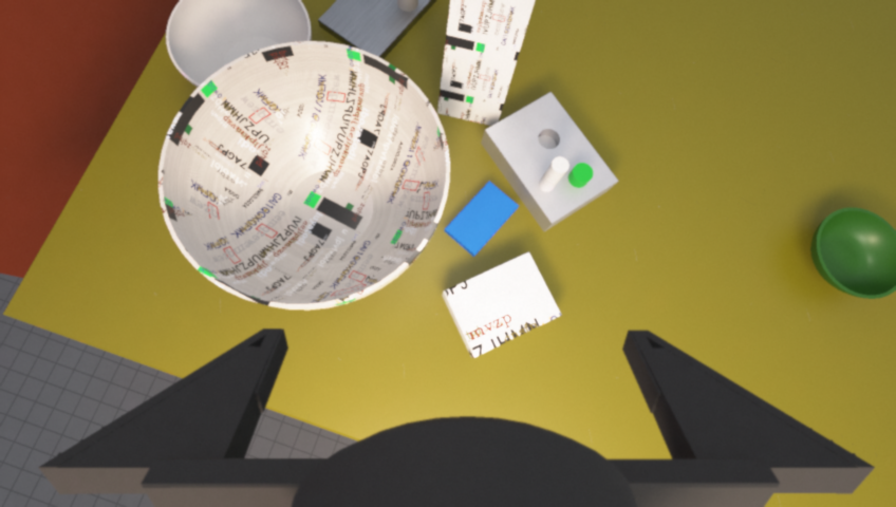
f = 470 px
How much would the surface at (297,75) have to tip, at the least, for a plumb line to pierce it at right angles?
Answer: Approximately 71 deg
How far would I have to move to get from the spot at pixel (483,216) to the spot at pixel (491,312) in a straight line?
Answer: Approximately 8.6 cm
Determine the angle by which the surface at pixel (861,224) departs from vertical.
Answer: Approximately 32 deg
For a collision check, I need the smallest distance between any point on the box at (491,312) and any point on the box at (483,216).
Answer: Approximately 1.9 cm
